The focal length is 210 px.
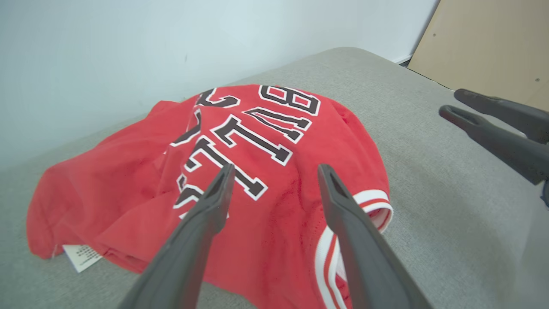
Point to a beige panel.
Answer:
(484, 39)

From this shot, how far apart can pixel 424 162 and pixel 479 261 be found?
12.1cm

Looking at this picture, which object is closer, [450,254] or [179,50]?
[450,254]

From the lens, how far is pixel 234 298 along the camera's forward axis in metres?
0.162

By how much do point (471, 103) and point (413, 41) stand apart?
1.132 meters

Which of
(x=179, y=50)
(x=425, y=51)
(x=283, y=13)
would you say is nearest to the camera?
(x=179, y=50)

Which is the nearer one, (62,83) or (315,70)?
(62,83)

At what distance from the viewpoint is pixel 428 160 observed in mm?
274

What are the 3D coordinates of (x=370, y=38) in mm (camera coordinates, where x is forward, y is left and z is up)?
(795, -380, 422)

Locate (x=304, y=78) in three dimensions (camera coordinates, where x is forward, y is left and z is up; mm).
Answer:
(421, -65, 140)

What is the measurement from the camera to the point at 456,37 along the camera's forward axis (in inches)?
37.48

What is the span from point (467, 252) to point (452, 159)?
0.425 ft

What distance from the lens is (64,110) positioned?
35.0cm

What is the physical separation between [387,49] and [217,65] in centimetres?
81.9

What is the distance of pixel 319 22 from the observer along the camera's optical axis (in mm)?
592

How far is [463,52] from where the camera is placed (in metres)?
0.946

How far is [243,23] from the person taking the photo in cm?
45.9

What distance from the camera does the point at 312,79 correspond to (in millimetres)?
417
